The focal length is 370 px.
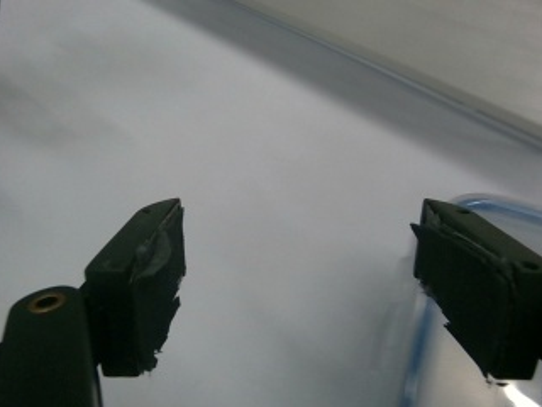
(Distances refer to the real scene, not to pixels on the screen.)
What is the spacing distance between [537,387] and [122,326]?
18.6 cm

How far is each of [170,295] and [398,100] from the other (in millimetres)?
231

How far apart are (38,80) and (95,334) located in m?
0.32

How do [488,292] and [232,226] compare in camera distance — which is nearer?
[488,292]

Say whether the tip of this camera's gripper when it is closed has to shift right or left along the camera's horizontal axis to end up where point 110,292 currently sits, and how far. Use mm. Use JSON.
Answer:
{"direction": "left", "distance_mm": 38}

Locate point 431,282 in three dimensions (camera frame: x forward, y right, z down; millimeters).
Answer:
(95, 41, 20)

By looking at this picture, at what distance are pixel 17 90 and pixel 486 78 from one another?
1.196ft

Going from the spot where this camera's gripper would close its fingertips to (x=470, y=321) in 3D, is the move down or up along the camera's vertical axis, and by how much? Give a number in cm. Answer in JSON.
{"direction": "down", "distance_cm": 1.9}

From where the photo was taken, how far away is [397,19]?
29.6 cm

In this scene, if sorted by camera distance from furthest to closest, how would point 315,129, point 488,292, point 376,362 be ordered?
point 315,129
point 376,362
point 488,292

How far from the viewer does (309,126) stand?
260 mm

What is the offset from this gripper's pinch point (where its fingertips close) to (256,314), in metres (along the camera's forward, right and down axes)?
(0.082, -0.016, 0.052)

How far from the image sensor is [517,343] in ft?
0.23

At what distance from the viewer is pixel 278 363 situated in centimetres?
18.1

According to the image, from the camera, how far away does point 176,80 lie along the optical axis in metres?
0.30

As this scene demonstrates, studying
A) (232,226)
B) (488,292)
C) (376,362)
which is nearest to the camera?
(488,292)

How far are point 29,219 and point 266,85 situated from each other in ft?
0.63

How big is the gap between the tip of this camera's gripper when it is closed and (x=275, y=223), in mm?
110

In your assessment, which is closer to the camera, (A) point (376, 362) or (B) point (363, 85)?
(A) point (376, 362)

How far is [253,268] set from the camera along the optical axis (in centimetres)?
20.8

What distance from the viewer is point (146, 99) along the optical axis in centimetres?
28.8

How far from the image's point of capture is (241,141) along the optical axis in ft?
0.85

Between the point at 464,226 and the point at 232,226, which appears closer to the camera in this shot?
the point at 464,226

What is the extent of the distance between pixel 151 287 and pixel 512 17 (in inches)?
13.15

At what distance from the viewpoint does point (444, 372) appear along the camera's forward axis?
17.3cm

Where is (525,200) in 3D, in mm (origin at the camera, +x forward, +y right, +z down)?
(212, 147, -1)

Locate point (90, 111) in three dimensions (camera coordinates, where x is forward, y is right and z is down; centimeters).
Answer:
(28.6, -14.1, -7.2)
